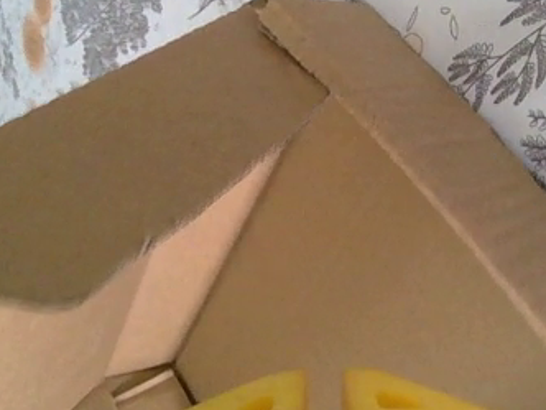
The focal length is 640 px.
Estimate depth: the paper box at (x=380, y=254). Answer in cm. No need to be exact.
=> 26 cm
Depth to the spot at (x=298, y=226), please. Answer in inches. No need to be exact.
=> 12 in
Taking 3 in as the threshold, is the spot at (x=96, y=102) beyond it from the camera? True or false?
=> True
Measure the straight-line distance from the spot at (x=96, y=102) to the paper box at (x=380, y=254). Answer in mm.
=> 143 mm
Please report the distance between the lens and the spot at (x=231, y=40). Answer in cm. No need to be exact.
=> 19 cm
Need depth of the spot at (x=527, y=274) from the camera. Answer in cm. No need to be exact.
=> 16 cm
